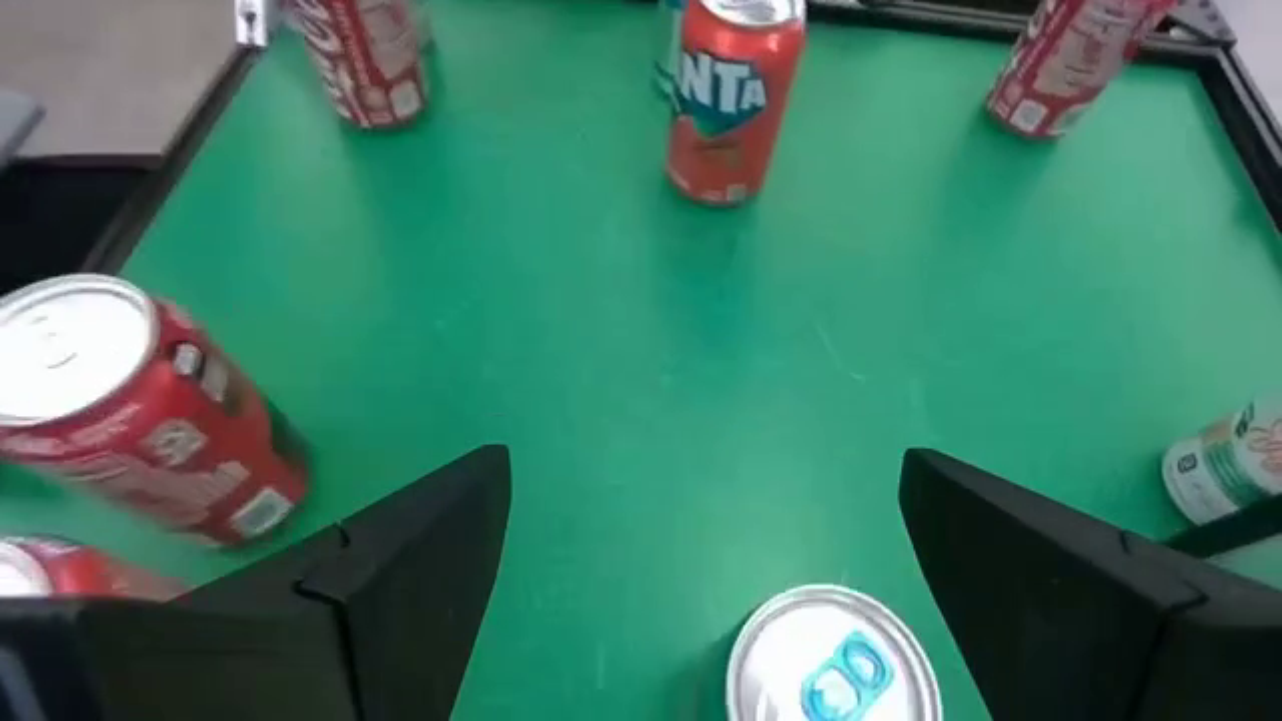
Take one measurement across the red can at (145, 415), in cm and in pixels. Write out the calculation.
Real size ≈ 6.5 cm
Edge pixels: (111, 499), (187, 316)
Apparent size = √((187 - 111)² + (499 - 316)²) = 198 px
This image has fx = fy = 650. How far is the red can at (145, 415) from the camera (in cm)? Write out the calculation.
Depth = focal length · real size / apparent size = 650 · 6.5 / 198 = 21.3 cm
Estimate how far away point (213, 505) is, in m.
0.247
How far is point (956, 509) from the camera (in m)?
0.089
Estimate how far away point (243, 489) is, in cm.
25.4
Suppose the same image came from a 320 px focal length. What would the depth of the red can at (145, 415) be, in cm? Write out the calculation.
Depth = focal length · real size / apparent size = 320 · 6.5 / 198 = 10.5 cm
